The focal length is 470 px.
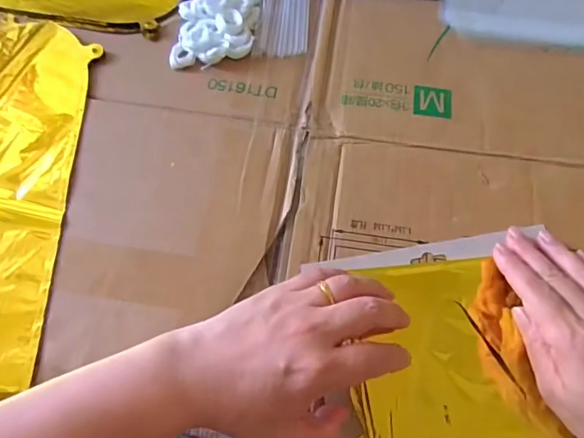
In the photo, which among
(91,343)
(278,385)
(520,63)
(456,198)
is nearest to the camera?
(278,385)

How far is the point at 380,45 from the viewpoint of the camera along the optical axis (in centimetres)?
44.7

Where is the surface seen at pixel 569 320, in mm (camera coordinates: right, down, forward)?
(171, 62, 291)

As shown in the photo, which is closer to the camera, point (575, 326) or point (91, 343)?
point (575, 326)

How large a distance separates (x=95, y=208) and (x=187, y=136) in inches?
3.81

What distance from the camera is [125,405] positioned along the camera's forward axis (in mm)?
244

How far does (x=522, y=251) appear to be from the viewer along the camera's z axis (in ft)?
1.117

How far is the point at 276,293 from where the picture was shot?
29.6 centimetres

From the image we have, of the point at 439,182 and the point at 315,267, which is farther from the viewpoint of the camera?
the point at 439,182

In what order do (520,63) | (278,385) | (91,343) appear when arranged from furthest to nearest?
(520,63), (91,343), (278,385)

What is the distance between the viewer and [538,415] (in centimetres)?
31.5

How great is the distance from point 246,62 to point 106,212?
18.8 centimetres

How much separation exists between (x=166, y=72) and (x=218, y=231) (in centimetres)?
17.2

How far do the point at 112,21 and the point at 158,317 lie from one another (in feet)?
1.003

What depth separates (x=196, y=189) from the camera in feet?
1.275

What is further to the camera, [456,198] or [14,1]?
[14,1]

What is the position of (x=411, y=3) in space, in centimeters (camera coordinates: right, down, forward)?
(12.2, -22.0, 46.8)

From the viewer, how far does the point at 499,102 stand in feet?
1.361

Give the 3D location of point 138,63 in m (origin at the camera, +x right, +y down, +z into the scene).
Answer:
(-0.148, -0.150, 0.446)

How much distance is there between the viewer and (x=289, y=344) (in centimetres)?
26.4

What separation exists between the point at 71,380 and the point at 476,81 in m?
0.396

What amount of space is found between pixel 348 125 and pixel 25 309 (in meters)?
0.292

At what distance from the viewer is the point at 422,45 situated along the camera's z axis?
1.460 feet
